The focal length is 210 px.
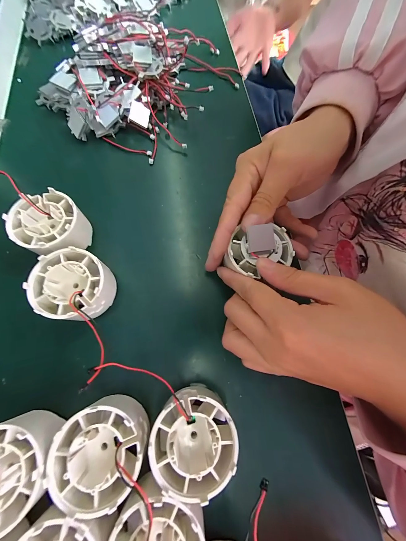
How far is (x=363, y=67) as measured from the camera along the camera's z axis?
0.155 m

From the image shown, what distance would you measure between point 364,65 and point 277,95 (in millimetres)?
395

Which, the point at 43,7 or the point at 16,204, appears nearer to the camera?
the point at 16,204

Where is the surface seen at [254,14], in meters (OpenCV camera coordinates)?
(0.093, -0.461, 0.376)

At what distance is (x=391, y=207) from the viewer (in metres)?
0.139

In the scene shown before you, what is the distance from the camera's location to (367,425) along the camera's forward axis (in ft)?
0.407

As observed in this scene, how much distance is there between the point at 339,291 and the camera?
12.1 cm

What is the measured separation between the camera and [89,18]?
0.295m

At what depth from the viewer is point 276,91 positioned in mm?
479

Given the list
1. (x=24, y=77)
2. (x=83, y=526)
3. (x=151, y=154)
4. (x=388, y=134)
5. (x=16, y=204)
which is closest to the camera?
(x=83, y=526)

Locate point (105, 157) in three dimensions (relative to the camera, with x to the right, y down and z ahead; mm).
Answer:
(-110, -127, 234)

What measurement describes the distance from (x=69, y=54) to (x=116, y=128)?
180 millimetres

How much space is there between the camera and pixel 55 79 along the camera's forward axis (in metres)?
0.225

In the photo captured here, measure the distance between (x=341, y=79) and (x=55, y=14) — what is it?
0.388 meters

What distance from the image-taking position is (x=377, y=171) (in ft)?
0.460

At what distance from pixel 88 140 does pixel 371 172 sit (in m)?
0.275

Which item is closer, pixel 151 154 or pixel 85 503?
pixel 85 503

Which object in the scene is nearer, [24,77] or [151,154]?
[151,154]

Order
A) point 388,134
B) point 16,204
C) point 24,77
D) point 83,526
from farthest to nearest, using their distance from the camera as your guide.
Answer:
point 24,77, point 16,204, point 388,134, point 83,526

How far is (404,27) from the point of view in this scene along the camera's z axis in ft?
0.465

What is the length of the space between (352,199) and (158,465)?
0.239m

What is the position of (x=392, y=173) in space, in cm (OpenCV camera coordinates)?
(12.6, -6.5, 13.9)

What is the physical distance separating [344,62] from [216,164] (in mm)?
126
